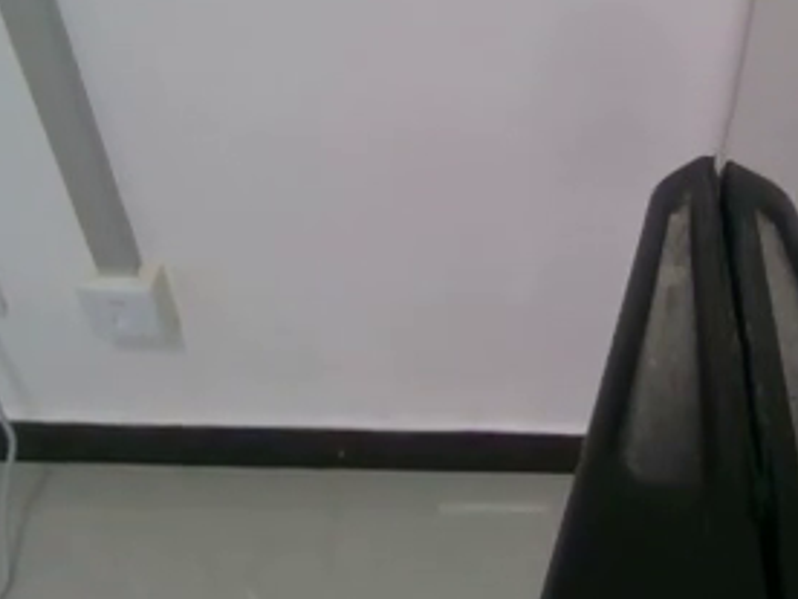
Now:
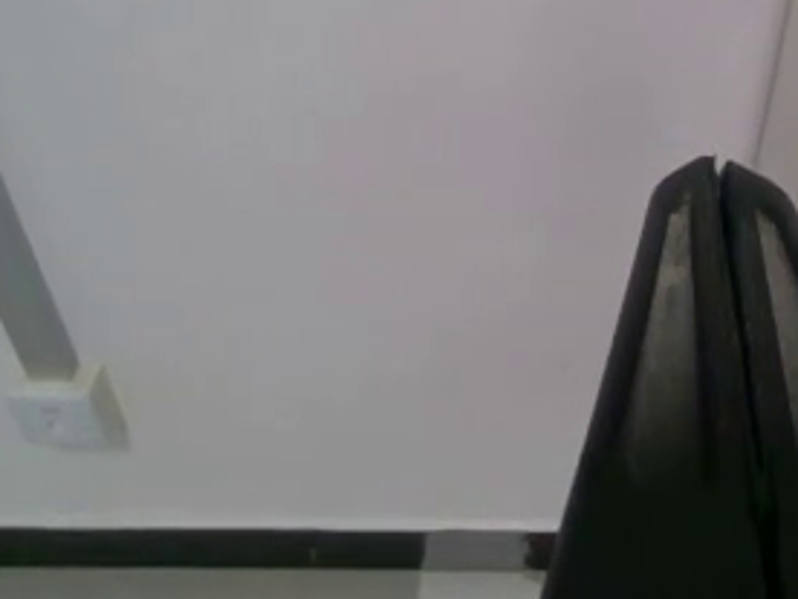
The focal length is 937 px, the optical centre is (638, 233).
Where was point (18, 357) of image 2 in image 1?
[91, 253]
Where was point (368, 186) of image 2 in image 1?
[400, 96]
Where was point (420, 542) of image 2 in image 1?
[450, 443]
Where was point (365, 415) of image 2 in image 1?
[394, 315]
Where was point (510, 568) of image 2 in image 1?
[530, 469]
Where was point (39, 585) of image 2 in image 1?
[99, 479]
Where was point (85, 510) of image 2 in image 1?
[142, 408]
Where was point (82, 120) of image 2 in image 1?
[157, 34]
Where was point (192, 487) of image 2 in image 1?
[238, 386]
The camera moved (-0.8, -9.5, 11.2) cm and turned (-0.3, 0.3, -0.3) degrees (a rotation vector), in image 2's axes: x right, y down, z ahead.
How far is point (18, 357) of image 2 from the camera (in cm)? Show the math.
Same point in image 1: (91, 253)
Lens distortion: small
Corrected for the turn = (91, 253) rotated by (0.3, -0.3, 0.3) degrees = (84, 245)
Shift in y = 245 - 357 = -112 px
Pixels from centre = 245 - 233 = 12 px
Depth = (focal length * move down - pixels from centre * move ahead) / shift = (937 * (-9.5) - 12 * 11.2) / (-112) = (-8901.5 - 134.4) / (-112) = -9035.9 / (-112) = 80.7 cm
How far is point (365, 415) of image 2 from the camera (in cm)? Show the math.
Same point in image 1: (394, 315)
Lens distortion: small
Corrected for the turn = (394, 315) rotated by (0.3, -0.3, 0.3) degrees = (388, 309)
Shift in y = 309 - 415 = -106 px
Pixels from centre = 309 - 233 = 76 px
Depth = (focal length * move down - pixels from centre * move ahead) / shift = (937 * (-9.5) - 76 * 11.2) / (-106) = (-8901.5 - 851.2) / (-106) = -9752.7 / (-106) = 92.0 cm
